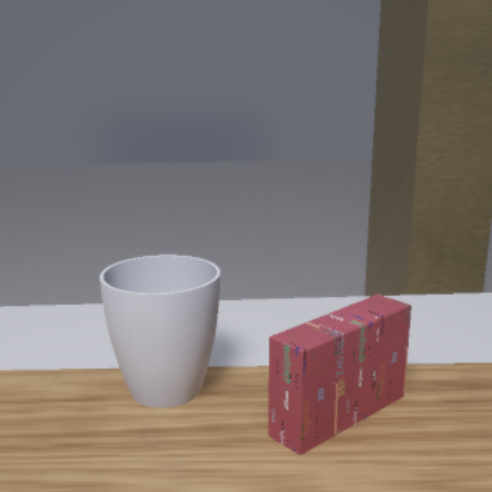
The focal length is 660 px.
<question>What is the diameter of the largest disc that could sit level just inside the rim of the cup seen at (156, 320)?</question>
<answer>6.3 cm.</answer>
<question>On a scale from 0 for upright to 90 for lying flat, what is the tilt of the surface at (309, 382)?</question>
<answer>0 deg.</answer>
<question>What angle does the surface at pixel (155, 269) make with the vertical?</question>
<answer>2 deg.</answer>
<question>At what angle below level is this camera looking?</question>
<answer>17 deg.</answer>
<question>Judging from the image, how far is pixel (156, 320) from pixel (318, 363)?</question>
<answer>8.6 cm.</answer>
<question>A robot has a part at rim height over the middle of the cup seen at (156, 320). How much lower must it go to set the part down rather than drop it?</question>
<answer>7.0 cm.</answer>
